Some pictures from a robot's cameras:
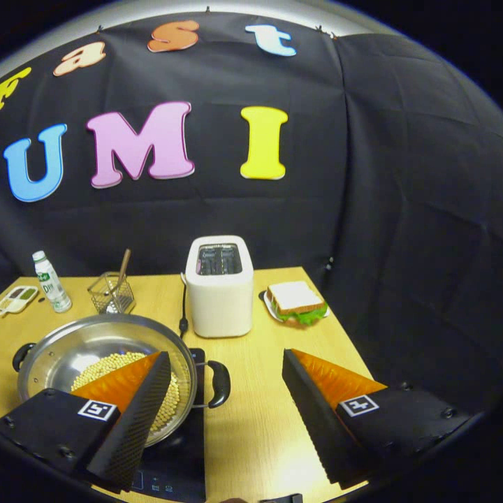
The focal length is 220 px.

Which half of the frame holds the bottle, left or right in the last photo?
left
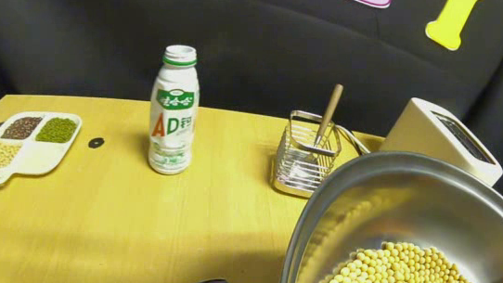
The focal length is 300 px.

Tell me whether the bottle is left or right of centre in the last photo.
left
